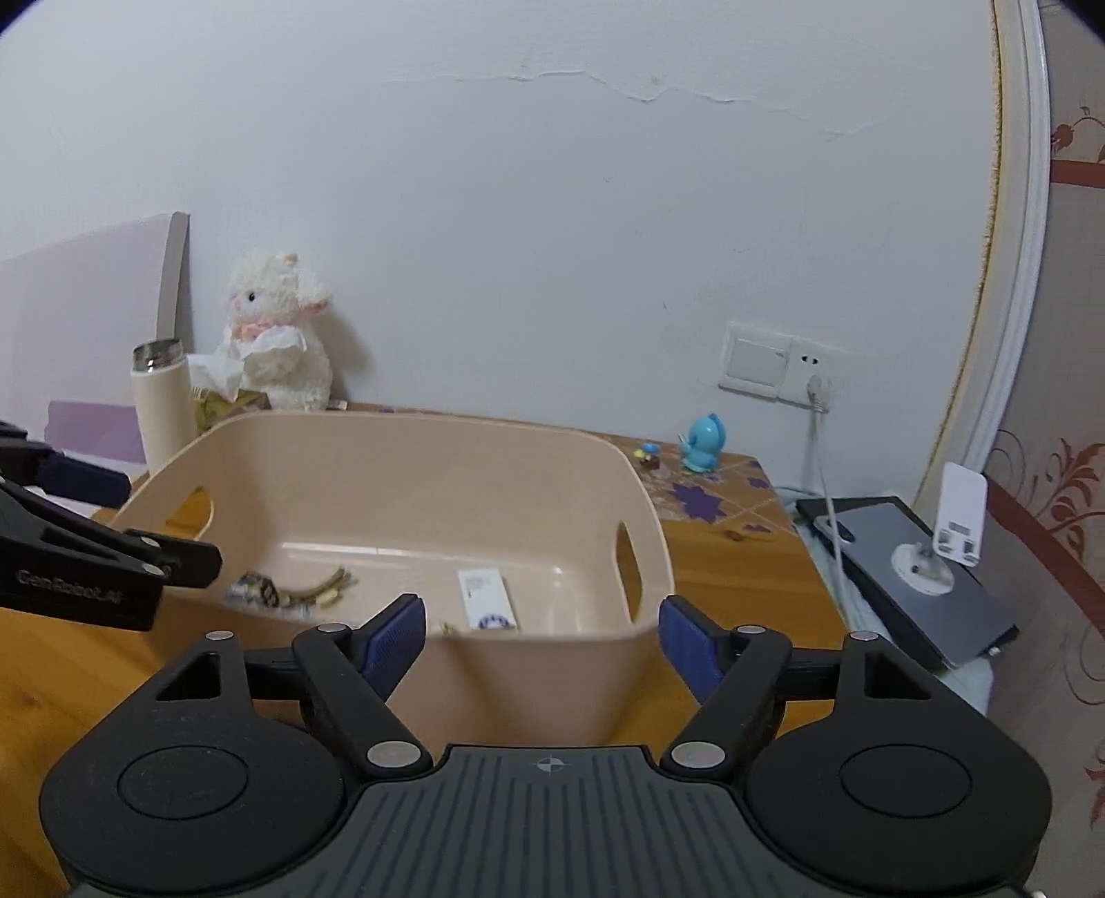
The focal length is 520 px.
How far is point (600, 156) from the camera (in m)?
0.521
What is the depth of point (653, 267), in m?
0.583
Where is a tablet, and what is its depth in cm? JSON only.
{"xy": [871, 550], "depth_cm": 55.8}
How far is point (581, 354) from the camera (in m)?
0.644
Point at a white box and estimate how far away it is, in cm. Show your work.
Position in the image: (485, 599)
Edges: (463, 604), (508, 595)
Size in pixels = √((508 - 463)² + (604 - 595)²) = 46 px
True size ≈ 3.2 cm
Distance from the camera = focal length × true size / size in pixels = 520 × 3.2 / 46 = 36.2 cm
